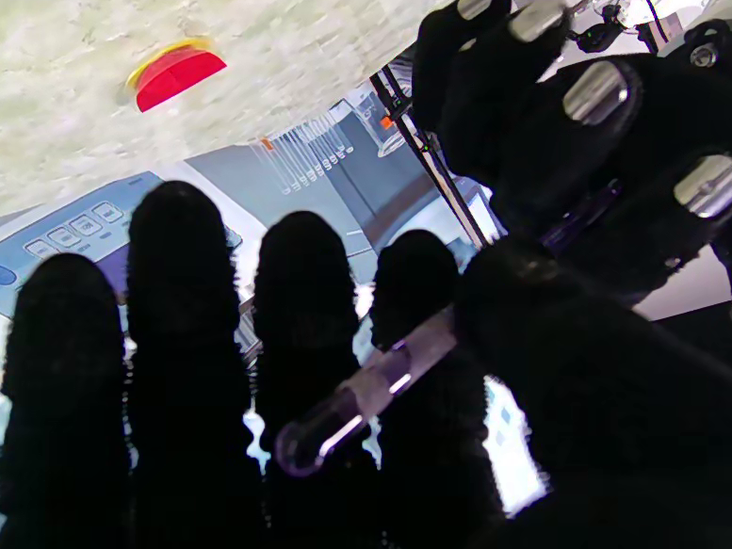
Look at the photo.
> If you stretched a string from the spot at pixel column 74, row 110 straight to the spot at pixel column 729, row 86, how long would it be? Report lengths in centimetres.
Approx. 40.1 centimetres.
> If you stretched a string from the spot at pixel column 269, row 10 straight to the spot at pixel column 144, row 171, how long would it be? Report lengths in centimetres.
Approx. 30.3 centimetres.
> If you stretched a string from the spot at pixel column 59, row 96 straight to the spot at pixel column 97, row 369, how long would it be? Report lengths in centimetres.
Approx. 34.8 centimetres.
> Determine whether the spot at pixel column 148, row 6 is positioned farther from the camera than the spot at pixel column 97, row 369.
Yes.
